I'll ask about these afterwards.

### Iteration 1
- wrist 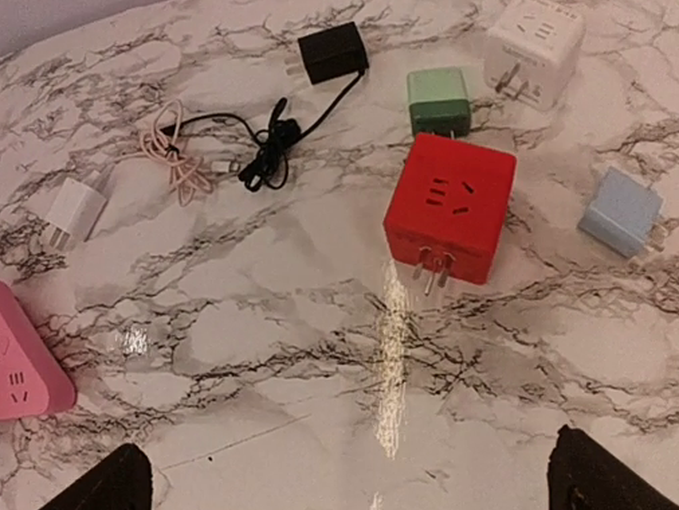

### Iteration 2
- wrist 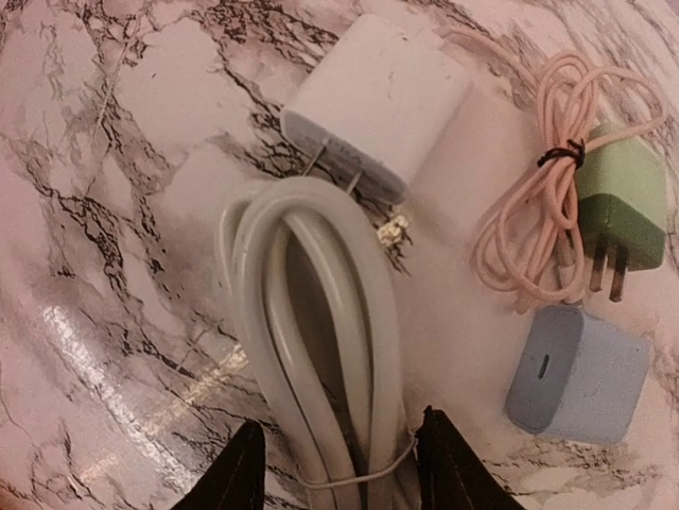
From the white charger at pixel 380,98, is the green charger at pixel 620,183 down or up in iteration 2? down
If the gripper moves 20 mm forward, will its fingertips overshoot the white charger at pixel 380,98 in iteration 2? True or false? false
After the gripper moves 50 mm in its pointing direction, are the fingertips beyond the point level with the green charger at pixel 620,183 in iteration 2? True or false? true
